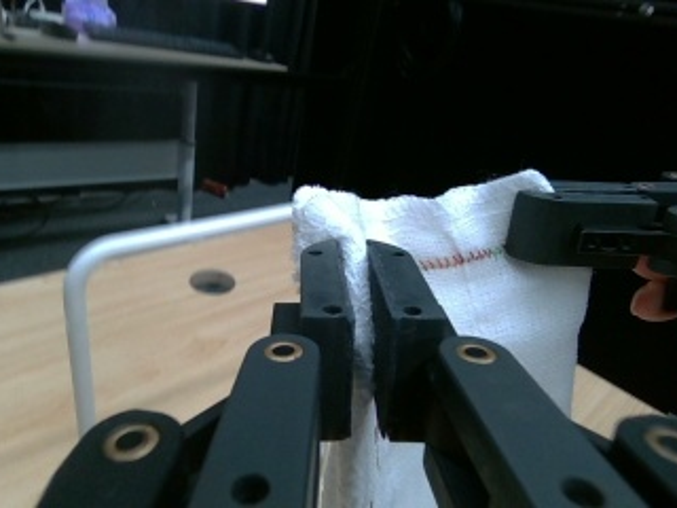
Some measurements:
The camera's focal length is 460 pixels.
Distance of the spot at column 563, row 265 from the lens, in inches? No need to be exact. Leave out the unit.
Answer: 6
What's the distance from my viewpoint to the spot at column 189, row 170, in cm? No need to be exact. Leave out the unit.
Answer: 177
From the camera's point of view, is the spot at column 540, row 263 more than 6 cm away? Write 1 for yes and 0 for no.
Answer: 1
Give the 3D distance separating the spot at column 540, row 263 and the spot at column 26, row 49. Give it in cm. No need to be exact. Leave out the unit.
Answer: 105
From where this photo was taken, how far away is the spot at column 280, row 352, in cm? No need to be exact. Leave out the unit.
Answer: 7
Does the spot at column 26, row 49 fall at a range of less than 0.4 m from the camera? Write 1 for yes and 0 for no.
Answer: 0
